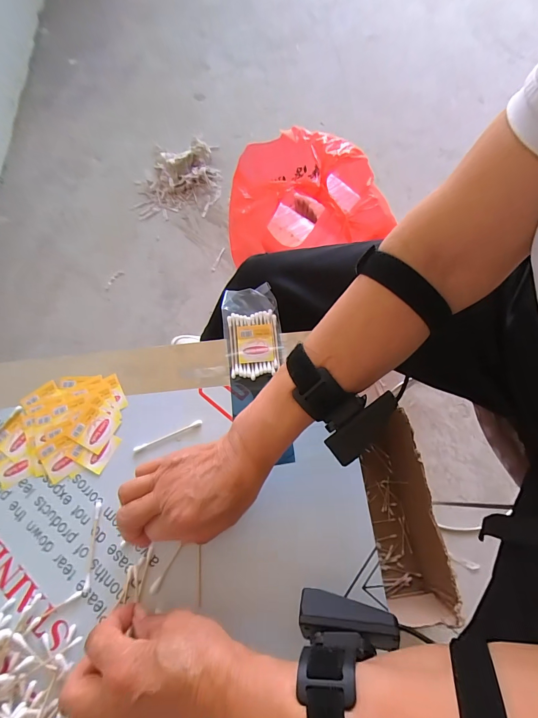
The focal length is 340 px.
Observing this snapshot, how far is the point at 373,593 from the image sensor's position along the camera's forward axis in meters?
0.298

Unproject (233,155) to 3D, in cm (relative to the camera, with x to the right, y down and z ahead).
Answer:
(-12.5, -71.0, 117.8)

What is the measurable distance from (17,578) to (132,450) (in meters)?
0.144

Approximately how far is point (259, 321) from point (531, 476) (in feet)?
1.095

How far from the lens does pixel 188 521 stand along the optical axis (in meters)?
0.265

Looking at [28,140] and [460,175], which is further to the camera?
[28,140]

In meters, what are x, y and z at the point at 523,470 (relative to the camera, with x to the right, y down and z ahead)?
(0.276, 0.121, 0.365)

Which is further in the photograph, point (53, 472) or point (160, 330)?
point (160, 330)

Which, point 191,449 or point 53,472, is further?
point 53,472

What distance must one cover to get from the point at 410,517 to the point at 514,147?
689 millimetres

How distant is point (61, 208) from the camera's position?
3.493 ft

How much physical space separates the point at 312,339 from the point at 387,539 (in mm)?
613

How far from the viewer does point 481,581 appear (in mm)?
672

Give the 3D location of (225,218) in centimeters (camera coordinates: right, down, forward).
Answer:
(-13.7, -44.3, 106.4)

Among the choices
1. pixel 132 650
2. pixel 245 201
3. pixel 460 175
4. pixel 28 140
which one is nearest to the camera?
pixel 460 175

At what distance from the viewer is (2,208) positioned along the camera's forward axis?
1.062m

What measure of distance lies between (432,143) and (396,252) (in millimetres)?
1315

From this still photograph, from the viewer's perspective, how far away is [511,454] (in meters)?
0.376

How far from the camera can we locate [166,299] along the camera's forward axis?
0.966 metres

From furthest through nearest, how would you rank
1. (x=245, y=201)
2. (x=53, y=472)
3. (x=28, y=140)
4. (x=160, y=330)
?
(x=28, y=140), (x=160, y=330), (x=245, y=201), (x=53, y=472)

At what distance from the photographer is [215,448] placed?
304 millimetres

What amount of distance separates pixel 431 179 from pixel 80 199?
111.2 cm

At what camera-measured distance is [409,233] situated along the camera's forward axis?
0.232 meters
